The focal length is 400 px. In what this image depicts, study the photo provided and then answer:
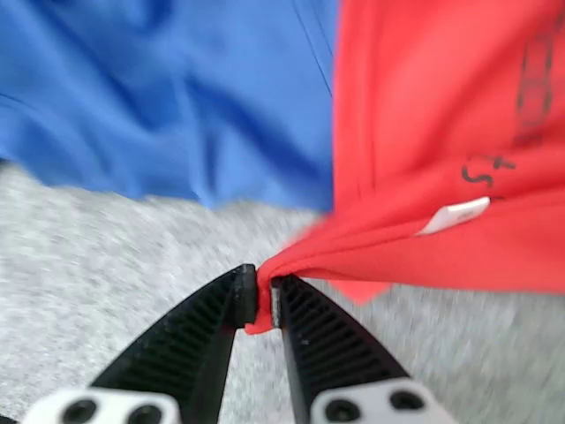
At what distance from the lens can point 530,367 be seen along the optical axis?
0.205 metres

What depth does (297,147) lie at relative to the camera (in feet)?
0.560

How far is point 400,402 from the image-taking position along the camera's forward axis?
0.076 meters

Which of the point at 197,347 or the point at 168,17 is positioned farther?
the point at 168,17

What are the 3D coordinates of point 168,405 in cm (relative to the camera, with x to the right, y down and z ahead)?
(-1.9, 3.6, 7.3)

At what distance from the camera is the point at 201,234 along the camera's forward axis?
19.1 centimetres

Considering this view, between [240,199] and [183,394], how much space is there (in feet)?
0.369

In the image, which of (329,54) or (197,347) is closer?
(197,347)

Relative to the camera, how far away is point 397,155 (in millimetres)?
153

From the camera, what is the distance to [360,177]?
158 mm

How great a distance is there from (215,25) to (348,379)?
133 millimetres

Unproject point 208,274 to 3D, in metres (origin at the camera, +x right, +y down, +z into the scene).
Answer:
(-0.032, 0.032, 0.197)

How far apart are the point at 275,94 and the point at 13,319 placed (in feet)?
0.588

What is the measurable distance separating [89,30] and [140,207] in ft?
0.249

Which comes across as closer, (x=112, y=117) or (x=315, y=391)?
(x=315, y=391)

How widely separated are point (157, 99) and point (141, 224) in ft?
0.202

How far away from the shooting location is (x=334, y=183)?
0.171 m

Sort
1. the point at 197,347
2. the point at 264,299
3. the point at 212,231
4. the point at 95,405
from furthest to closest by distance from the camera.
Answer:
1. the point at 212,231
2. the point at 264,299
3. the point at 197,347
4. the point at 95,405

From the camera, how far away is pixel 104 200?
0.187m

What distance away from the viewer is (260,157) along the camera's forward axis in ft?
0.530

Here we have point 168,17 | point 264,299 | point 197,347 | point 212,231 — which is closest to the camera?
point 197,347

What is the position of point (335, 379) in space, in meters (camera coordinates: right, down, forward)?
(0.013, 0.036, 0.084)

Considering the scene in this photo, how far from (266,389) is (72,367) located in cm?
10.6
